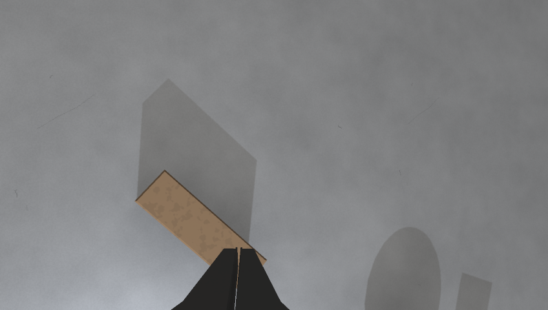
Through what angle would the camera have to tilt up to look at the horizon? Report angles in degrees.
72 degrees
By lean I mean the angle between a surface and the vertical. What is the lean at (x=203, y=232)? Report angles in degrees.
90 degrees
